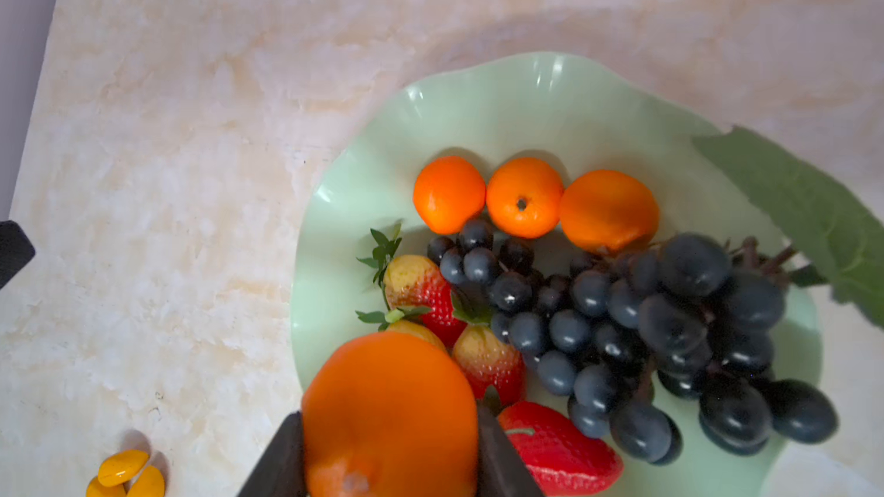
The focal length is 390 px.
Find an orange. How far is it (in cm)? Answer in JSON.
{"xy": [390, 420], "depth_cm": 7.8}
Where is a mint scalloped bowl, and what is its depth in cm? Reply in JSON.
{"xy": [542, 104], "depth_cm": 20.1}
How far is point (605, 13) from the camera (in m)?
0.238
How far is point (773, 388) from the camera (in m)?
0.134
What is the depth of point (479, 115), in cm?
21.5
